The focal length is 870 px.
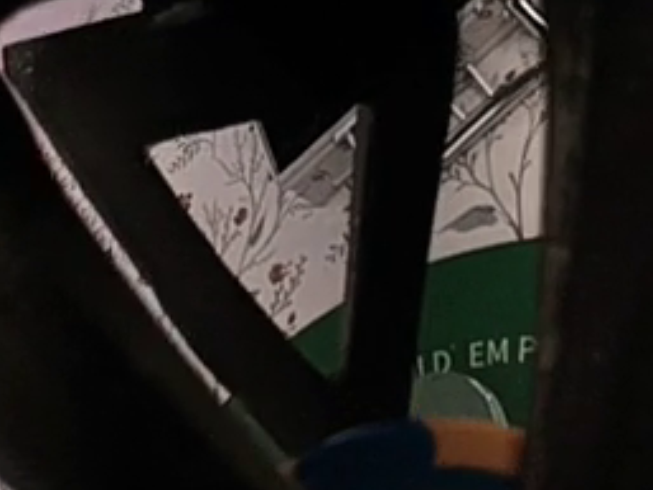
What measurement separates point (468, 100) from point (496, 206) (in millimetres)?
61

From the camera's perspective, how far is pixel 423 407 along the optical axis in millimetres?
370

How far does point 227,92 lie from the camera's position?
0.12 m

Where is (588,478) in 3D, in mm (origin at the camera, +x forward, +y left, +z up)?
(52, -16, -15)

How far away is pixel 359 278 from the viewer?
0.414 feet

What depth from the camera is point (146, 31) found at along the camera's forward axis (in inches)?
4.76

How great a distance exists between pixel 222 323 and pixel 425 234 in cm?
3.3

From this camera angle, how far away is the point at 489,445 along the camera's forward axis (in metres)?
0.07

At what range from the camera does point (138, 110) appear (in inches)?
4.83

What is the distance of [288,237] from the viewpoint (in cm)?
47.0

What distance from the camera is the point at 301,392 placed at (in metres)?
0.13

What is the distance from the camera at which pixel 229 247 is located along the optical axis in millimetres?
499

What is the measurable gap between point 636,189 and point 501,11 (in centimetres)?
36.9

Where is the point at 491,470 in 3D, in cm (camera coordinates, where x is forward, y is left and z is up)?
(6.9, -1.3, -1.9)

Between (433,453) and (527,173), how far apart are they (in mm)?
320

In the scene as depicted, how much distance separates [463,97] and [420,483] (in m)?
0.36

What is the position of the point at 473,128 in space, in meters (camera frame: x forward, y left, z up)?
(0.403, -0.070, 0.055)

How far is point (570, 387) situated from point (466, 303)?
32.7 centimetres
